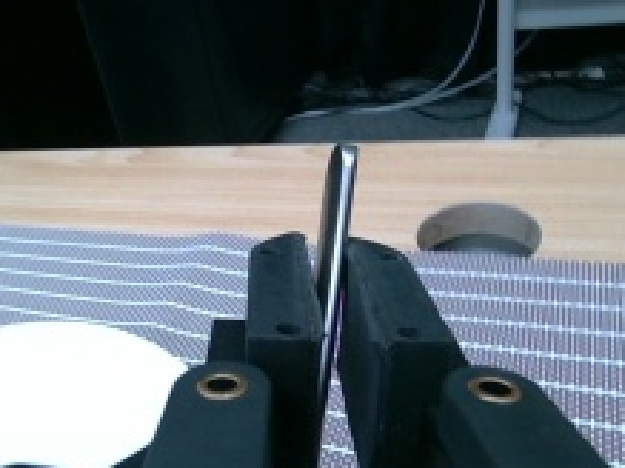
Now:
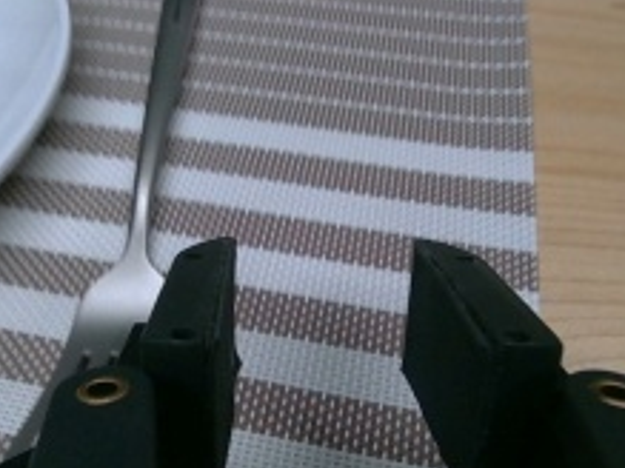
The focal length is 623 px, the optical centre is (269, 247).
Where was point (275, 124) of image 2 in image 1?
out of view
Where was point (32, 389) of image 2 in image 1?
out of view
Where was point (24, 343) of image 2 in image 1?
out of view
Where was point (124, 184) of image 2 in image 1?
out of view
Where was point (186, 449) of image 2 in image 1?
on the gripper
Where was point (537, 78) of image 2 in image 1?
out of view
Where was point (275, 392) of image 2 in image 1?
out of view
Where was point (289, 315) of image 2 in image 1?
out of view
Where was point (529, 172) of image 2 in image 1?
out of view
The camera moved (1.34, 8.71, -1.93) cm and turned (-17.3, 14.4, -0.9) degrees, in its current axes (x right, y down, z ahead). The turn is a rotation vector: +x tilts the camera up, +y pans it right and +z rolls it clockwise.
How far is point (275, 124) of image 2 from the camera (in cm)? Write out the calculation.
Match in image 1: out of view, so can't triangulate
Estimated depth ≈ 17.9 cm
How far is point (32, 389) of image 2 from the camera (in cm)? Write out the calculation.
Match in image 1: out of view, so can't triangulate
Estimated depth ≈ 13.3 cm
